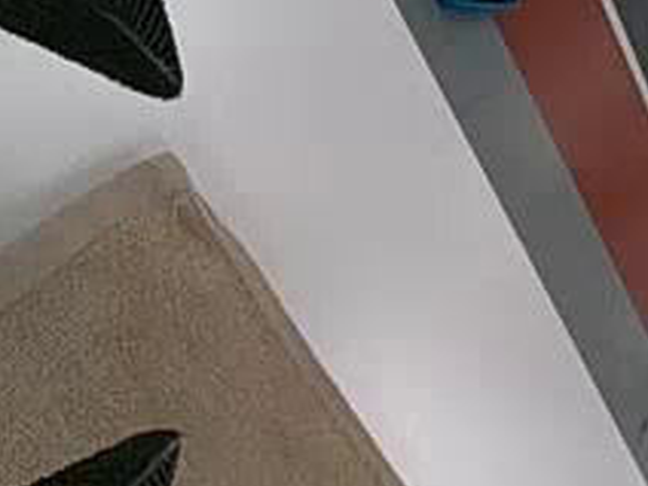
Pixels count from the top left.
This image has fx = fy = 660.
1. Give me the range from the camera to the surface at 542,7. Use m.
Approx. 2.23 meters.
2. How much farther into the scene does the surface at 518,426 lie than the surface at 187,41? Use m.
Approx. 0.09 meters.
3. does the surface at 246,456 sit closer to the lens than the surface at 539,151 does
Answer yes or no.
Yes.
4. Distance from the surface at 542,7 to the surface at 187,41? Use m.
Approx. 2.22 meters.
5. How far would I have to move to get from the surface at 518,426 to the surface at 539,151 in a straight line? Use m.
Approx. 1.78 meters.
6. The surface at 579,340 is how far from the camera? Use m.
Approx. 1.96 meters.
